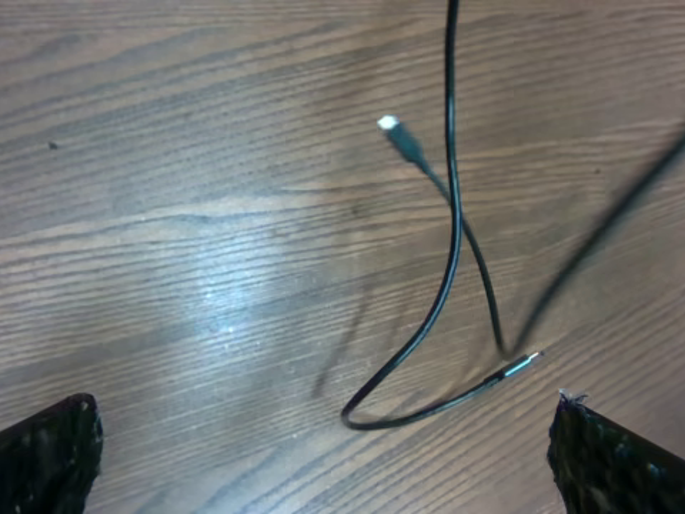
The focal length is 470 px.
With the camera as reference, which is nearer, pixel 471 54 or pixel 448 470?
pixel 448 470

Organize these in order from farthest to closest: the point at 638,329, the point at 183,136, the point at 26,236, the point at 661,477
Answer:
1. the point at 638,329
2. the point at 183,136
3. the point at 26,236
4. the point at 661,477

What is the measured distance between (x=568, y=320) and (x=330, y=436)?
0.739ft

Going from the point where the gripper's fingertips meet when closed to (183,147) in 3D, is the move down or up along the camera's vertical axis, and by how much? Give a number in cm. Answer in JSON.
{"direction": "up", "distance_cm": 10.5}

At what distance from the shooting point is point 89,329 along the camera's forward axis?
266 mm

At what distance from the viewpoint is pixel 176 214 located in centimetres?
29.2

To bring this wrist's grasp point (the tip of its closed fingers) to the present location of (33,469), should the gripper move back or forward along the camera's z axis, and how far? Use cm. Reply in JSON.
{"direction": "back", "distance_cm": 2.2}

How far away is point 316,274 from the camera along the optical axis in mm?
320

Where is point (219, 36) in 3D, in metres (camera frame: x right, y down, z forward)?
(-0.085, -0.153, 0.318)

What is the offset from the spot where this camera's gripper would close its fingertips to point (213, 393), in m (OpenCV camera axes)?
(-0.077, 0.051, 0.190)

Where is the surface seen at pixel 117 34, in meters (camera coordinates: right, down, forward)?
(-0.145, -0.143, 0.294)

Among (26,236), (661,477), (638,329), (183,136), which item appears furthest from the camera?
(638,329)

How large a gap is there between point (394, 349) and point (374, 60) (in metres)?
0.220

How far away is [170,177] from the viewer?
0.294 meters

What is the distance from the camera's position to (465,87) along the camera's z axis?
1.271ft

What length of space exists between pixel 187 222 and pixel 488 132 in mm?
254

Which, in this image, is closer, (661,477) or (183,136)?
(661,477)

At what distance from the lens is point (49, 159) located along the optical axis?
270mm

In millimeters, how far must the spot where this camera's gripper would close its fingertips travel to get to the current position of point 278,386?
215

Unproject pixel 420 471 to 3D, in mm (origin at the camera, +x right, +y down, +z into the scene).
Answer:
(55, 151, 327)

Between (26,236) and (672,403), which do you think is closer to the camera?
(26,236)

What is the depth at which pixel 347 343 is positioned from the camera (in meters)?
0.321

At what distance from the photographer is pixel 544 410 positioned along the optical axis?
372 millimetres

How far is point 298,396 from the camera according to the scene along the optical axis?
30.4cm

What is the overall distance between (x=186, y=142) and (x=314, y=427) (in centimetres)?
20.5

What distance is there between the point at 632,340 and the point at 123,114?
44.7cm

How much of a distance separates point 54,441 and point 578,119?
468 millimetres
